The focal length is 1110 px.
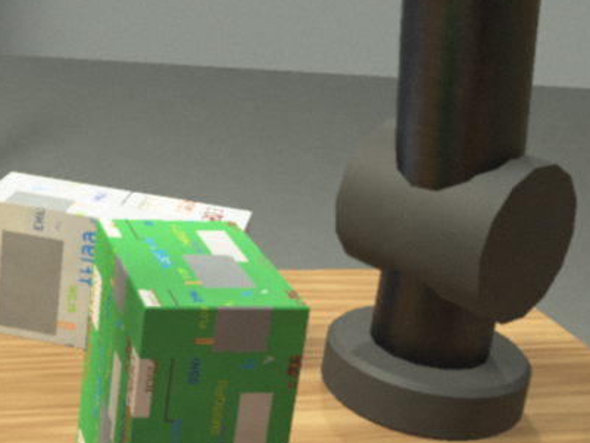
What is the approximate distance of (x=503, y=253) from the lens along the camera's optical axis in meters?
0.633

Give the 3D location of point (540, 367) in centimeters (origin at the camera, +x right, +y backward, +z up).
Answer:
(17.0, -78.8, -10.1)

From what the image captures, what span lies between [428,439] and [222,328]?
28.3cm

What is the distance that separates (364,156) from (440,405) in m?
0.154

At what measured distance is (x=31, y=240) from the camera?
2.249ft

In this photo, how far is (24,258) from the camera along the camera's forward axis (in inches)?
27.15

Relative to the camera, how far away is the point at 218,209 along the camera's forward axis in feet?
2.375

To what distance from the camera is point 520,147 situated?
0.641 meters

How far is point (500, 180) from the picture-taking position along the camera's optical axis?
624 millimetres

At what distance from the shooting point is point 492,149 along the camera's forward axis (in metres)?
0.627

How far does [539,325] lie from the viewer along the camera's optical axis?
0.862m

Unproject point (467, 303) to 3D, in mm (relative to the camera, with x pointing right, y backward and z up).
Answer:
(98, -644, -47)
